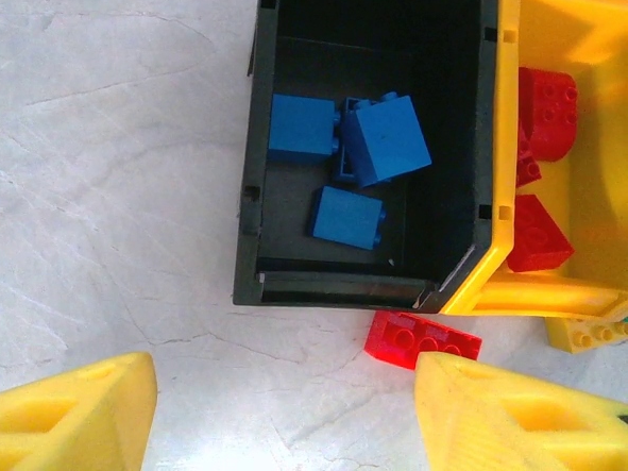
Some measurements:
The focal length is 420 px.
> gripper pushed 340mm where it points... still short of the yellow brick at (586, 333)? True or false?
False
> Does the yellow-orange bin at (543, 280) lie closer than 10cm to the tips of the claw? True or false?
False
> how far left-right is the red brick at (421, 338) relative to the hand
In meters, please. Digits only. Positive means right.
0.08
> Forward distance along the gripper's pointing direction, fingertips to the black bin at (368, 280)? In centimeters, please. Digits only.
12
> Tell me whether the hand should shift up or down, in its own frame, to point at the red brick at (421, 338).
down
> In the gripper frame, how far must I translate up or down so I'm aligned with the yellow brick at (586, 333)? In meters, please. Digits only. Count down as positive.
0.11
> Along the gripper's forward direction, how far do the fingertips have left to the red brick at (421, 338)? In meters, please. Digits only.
0.12
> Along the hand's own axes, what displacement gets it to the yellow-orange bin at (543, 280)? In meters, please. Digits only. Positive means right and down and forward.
(0.16, 0.07, 0.14)
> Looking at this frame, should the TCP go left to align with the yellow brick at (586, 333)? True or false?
False
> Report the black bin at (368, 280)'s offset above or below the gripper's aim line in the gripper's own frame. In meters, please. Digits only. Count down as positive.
0.06
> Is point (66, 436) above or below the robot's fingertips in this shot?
Below
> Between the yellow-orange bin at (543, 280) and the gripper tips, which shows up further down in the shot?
The gripper tips
